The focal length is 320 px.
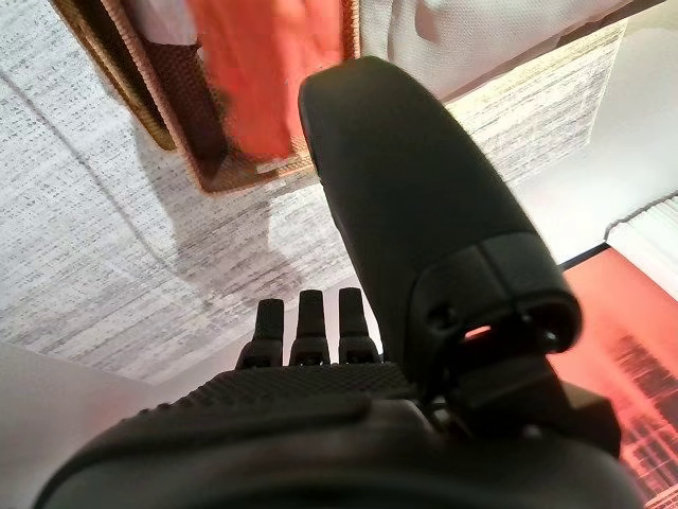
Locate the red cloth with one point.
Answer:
[254,64]

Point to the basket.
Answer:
[159, 100]

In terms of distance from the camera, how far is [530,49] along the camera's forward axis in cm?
43.1

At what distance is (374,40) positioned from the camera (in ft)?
1.514
